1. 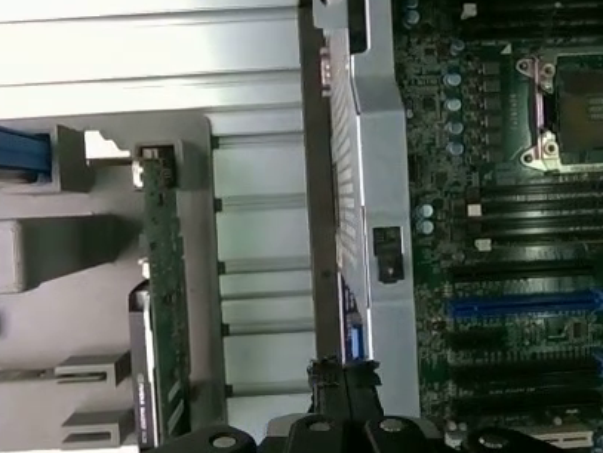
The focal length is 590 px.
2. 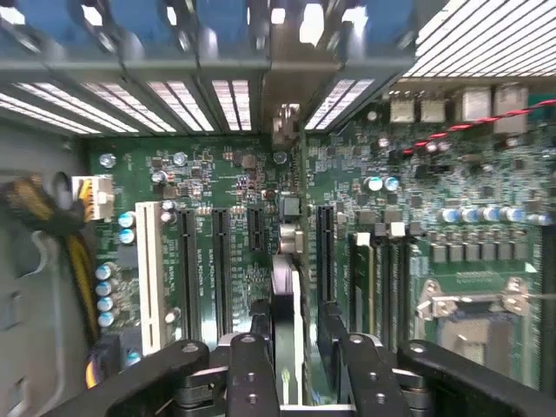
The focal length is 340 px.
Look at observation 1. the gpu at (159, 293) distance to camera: 29.9 cm
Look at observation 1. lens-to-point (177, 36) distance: 36.5 cm
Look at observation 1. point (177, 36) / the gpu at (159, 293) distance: 16.8 cm
